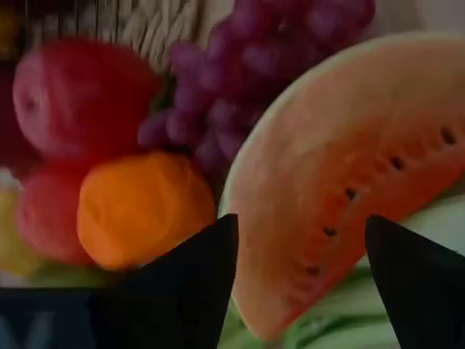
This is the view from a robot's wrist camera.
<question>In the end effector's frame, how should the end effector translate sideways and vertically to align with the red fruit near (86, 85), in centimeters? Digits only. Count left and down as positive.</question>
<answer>(11.0, -4.5)</answer>
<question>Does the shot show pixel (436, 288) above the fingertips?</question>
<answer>no</answer>
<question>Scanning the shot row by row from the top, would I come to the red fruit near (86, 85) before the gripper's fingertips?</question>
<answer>yes</answer>
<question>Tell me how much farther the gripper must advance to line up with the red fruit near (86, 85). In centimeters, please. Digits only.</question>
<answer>7.1</answer>
